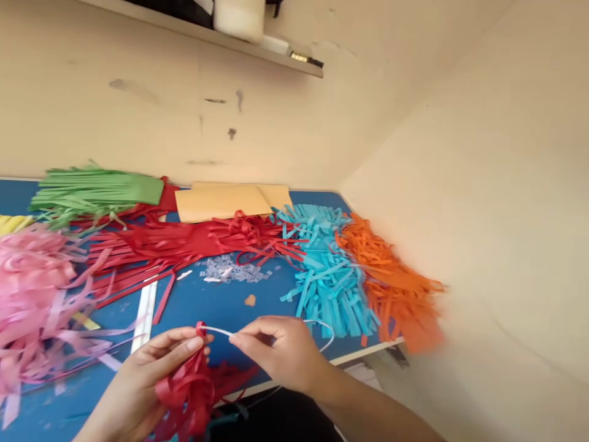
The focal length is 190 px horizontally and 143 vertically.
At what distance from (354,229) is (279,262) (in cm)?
27.3

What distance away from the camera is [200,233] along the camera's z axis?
435mm

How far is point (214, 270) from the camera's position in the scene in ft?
1.303

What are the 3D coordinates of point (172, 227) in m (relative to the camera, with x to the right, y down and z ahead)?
(-0.282, 0.020, 0.426)

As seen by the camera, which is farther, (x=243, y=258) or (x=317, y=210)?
(x=317, y=210)

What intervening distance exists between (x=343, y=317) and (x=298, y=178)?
1.682ft

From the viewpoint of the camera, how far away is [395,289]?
18.78 inches

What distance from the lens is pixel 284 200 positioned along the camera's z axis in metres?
0.642

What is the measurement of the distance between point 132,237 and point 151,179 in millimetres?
233

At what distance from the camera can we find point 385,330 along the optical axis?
1.407ft

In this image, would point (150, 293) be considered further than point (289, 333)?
Yes

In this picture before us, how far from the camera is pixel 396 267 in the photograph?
20.60 inches

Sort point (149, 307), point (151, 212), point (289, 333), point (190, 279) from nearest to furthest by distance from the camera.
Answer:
point (289, 333), point (149, 307), point (190, 279), point (151, 212)

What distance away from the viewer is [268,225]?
20.03 inches

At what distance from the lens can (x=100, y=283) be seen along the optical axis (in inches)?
12.25

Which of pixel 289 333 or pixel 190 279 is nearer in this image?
pixel 289 333

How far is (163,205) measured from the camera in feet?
1.503

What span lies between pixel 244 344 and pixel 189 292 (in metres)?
0.201

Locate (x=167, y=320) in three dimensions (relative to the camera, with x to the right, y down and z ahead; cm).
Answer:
(-21.5, 22.2, 31.1)

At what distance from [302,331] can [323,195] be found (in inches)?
24.17

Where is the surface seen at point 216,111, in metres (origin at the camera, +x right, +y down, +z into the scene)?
(-0.165, -0.305, 0.393)

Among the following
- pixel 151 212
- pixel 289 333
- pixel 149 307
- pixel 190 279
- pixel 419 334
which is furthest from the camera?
pixel 419 334

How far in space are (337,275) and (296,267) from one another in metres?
0.098
